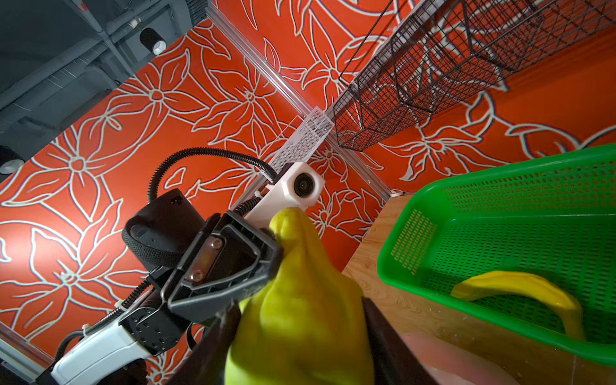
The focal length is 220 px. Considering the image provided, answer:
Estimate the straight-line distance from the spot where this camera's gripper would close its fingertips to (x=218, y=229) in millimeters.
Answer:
82

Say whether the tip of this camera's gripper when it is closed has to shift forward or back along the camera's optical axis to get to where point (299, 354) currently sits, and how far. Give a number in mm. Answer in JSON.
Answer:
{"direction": "back", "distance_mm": 20}

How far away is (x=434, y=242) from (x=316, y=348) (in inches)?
21.60

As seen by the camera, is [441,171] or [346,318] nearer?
[346,318]

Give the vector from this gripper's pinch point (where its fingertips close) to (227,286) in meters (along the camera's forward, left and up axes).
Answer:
(0.016, 0.037, 0.003)

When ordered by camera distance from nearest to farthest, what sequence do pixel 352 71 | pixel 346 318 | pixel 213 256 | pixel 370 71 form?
pixel 346 318 → pixel 213 256 → pixel 370 71 → pixel 352 71

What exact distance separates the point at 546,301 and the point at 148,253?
1.566 ft

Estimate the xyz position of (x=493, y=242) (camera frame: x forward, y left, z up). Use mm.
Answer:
(410, -367, -100)

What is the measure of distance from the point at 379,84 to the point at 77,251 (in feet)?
3.024

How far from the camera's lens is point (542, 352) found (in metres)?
0.276

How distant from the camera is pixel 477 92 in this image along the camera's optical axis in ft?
1.363

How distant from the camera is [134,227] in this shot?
20.0 cm

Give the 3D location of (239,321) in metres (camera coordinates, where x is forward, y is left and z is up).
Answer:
(0.090, 0.025, -0.053)

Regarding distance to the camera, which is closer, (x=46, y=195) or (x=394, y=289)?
(x=394, y=289)

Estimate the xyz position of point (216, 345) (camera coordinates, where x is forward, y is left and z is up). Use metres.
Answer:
(0.068, 0.027, -0.047)

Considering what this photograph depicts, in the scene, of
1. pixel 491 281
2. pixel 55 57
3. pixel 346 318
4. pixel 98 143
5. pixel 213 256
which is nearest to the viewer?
pixel 346 318

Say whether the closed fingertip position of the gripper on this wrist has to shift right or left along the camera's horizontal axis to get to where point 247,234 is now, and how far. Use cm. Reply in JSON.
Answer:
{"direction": "left", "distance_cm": 3.1}

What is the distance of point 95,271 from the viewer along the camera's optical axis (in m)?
0.614

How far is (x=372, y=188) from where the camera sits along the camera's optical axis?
0.889 metres

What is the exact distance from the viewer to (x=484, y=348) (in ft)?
1.058

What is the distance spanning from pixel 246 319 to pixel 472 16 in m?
0.494

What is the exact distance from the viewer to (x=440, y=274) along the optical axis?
17.80 inches

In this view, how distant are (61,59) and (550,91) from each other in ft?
9.123

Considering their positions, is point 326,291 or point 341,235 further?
point 341,235

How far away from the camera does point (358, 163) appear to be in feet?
2.805

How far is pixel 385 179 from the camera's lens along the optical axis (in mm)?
843

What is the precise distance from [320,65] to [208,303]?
2.165ft
